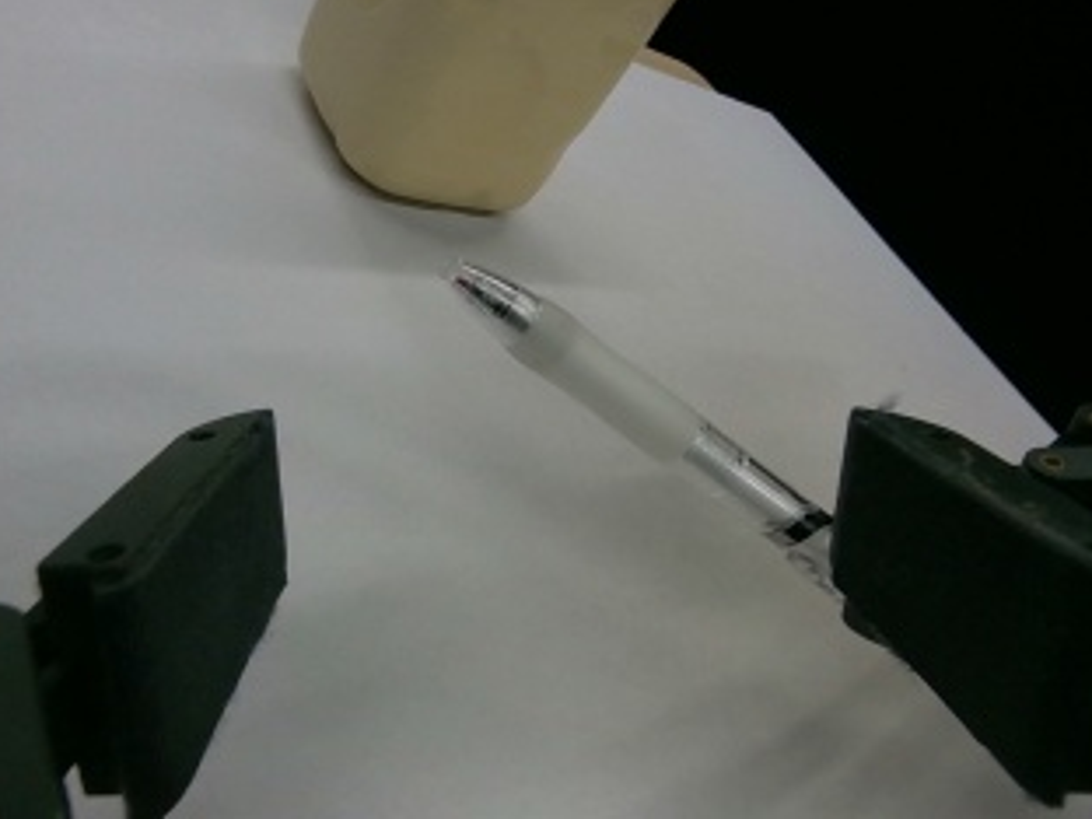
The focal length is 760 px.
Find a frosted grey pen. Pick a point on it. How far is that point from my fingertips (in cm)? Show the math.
Where the fingertips would meet: at (564, 449), depth ≈ 11.4 cm
Frosted grey pen: at (544, 337), depth ≈ 13.1 cm
Ahead = object depth − fingertip depth = 13.1 − 11.4 = 1.7 cm
Right of the fingertips ≈ -0.2 cm
Down from the fingertips ≈ -1.8 cm
Distance = √(ahead² + right² + down²) = √(1.7² + (-0.2)² + (-1.8)²) = 2.5 cm
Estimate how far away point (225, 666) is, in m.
0.082
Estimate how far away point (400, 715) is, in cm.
15.4
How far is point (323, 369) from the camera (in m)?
0.201
